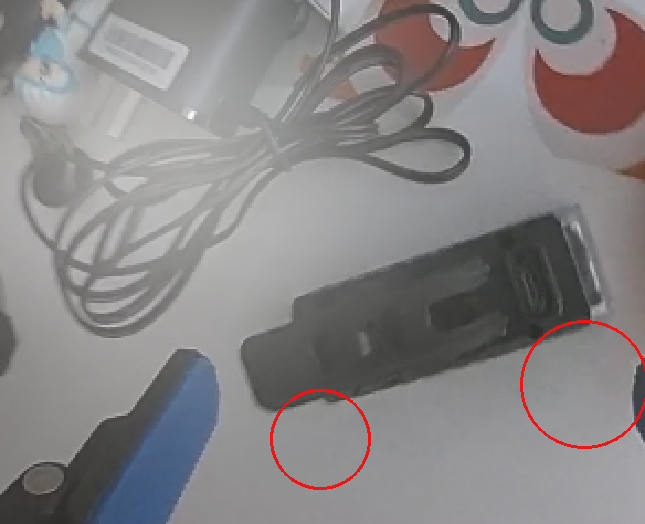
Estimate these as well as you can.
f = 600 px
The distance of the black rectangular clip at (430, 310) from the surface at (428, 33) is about 81 millimeters.
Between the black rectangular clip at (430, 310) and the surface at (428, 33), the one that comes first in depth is the black rectangular clip at (430, 310).
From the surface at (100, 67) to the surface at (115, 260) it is 51 millimeters.
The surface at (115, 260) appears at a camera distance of 153 millimeters.
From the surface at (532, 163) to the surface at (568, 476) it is 81 millimeters.
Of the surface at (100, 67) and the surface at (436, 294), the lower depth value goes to the surface at (436, 294).
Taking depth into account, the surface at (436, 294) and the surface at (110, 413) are 126 millimeters apart.
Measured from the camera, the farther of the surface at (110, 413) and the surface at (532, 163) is the surface at (110, 413).
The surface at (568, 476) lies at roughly 136 millimeters from the camera.
